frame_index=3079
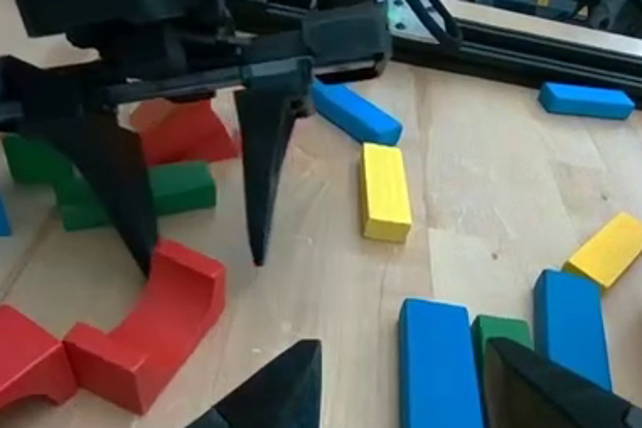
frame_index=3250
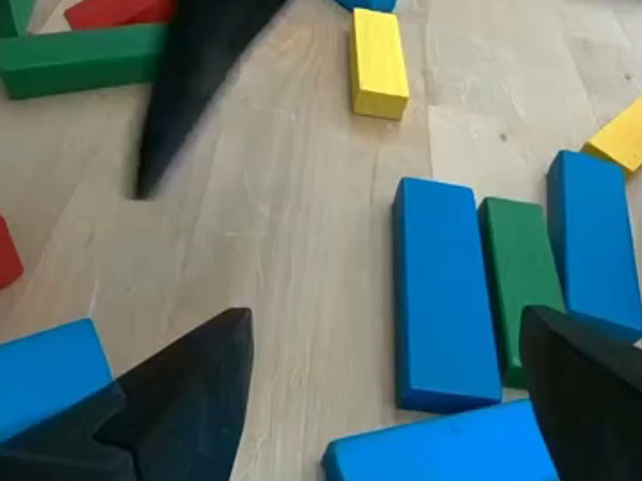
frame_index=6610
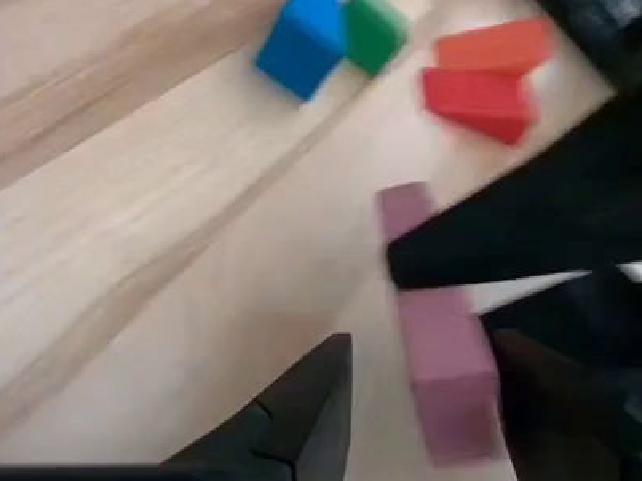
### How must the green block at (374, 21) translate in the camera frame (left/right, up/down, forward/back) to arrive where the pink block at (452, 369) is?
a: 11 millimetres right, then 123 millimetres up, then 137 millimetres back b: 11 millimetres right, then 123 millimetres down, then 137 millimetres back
b: 11 millimetres right, then 123 millimetres down, then 137 millimetres back

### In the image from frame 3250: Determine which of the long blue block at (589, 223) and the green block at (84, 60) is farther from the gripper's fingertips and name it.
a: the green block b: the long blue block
a: the green block

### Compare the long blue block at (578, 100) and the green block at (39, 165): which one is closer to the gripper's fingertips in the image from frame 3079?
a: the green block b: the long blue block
a: the green block

